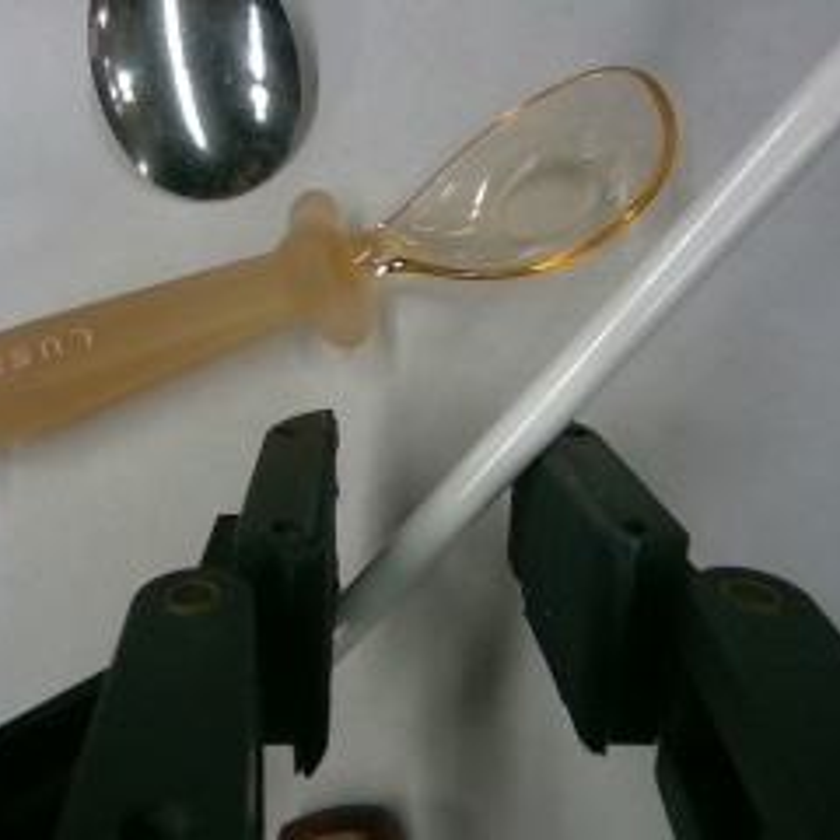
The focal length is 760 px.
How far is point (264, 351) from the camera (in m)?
0.131
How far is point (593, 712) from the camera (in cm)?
7.5
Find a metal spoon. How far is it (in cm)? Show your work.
Location: (197, 75)
Edges: (99, 99), (299, 99)
Size in pixels = 299 - 99 = 200 px
Actual size ≈ 3.7 cm
Depth = focal length * actual size / size in pixels = 760 * 3.7 / 200 = 14.1 cm
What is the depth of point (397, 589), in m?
0.092
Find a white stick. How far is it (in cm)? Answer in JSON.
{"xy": [712, 239], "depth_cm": 7.7}
